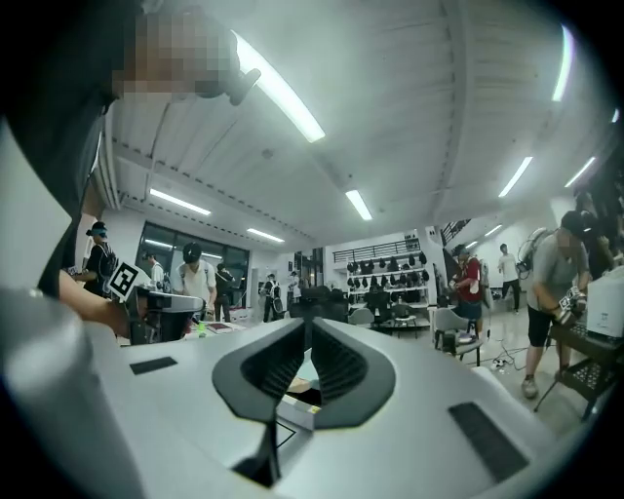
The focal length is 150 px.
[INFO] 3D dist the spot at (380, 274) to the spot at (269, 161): 3316 mm
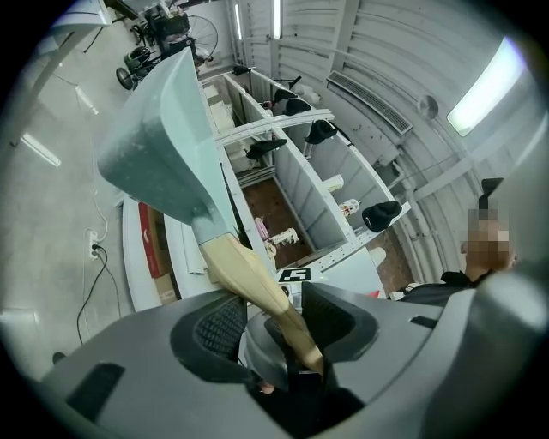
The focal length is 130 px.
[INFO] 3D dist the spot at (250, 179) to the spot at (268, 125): 639 mm
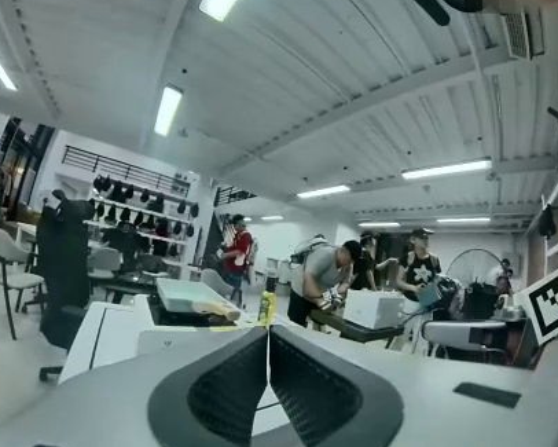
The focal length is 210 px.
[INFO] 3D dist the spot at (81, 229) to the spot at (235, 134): 2782 mm
